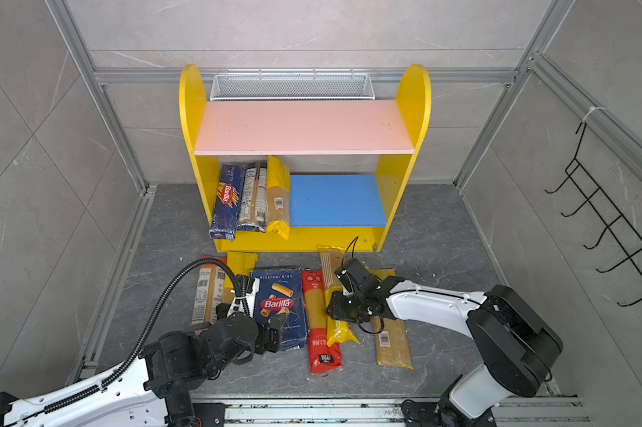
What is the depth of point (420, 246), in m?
1.064
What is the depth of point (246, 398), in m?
0.802
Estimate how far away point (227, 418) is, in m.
0.763
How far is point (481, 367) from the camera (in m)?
0.522
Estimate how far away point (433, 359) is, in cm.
84.2
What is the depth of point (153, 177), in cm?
123.3
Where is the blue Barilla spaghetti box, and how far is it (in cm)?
(225, 212), 91.4 cm
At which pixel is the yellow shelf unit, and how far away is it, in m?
(363, 152), 0.738 m
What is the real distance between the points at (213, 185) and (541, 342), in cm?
80.8
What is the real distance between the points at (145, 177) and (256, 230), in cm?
59.7
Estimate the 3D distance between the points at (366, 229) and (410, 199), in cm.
23.5
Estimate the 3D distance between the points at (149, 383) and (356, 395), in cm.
52.4
